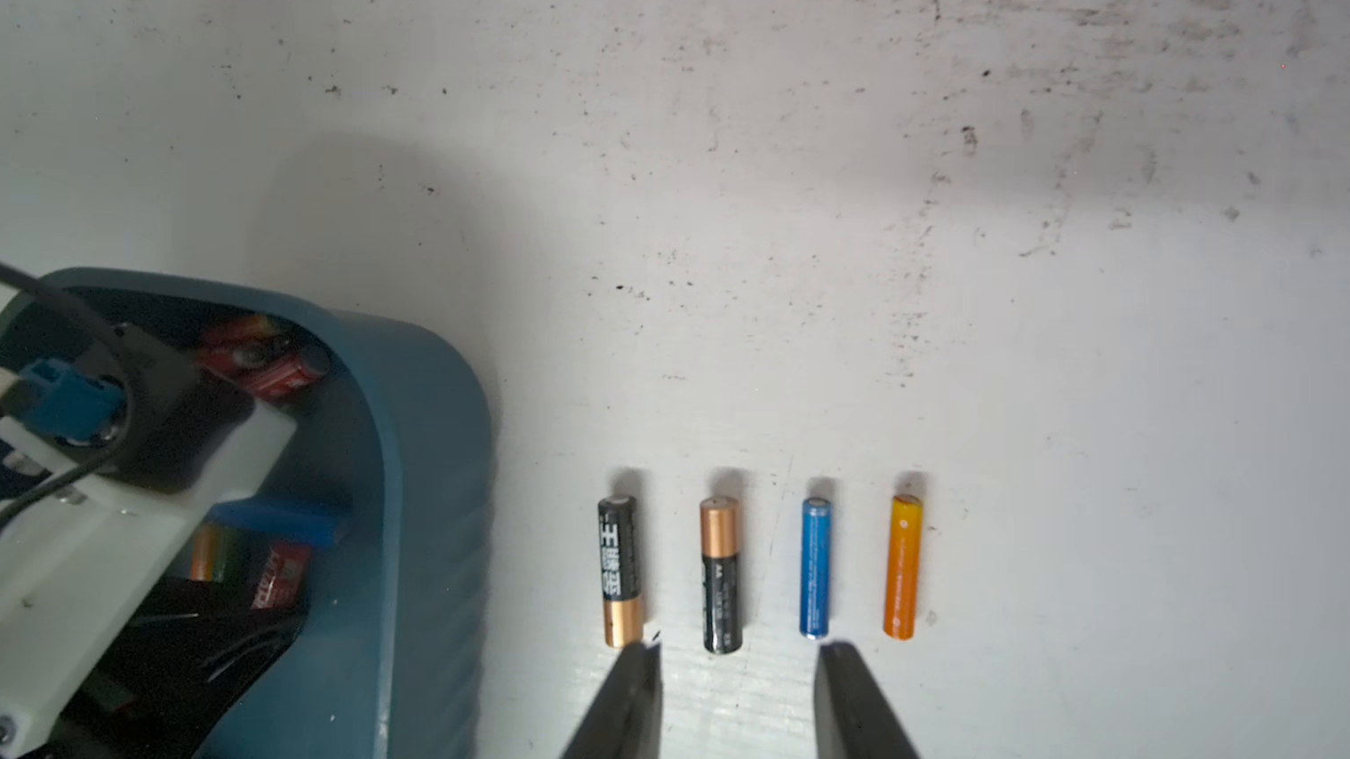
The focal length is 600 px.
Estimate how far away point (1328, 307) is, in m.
0.178
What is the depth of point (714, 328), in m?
0.213
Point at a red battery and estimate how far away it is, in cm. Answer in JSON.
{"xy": [286, 566], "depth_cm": 24.1}
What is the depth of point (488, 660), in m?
0.238
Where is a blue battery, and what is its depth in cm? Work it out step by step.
Location: (819, 514)
Opposite edges: (814, 638), (817, 498)
Apparent span = √((817 - 814)² + (638 - 498)²) = 140 px
True span ≈ 4.5 cm
Distance from the camera = focal length · true span / apparent span = 600 · 4.5 / 140 = 19.3 cm
